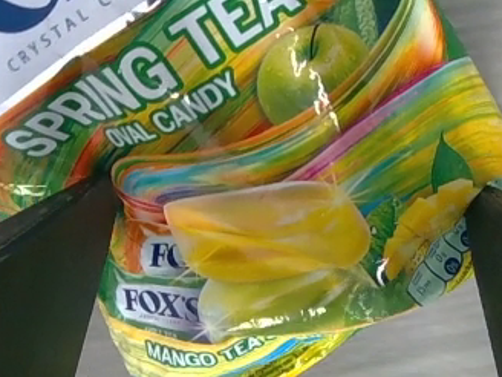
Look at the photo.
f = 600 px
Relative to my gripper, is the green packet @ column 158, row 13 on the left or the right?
left
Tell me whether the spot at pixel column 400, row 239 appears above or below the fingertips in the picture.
below
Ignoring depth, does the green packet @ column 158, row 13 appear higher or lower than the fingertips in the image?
higher
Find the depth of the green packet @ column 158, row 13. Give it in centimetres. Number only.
11.1
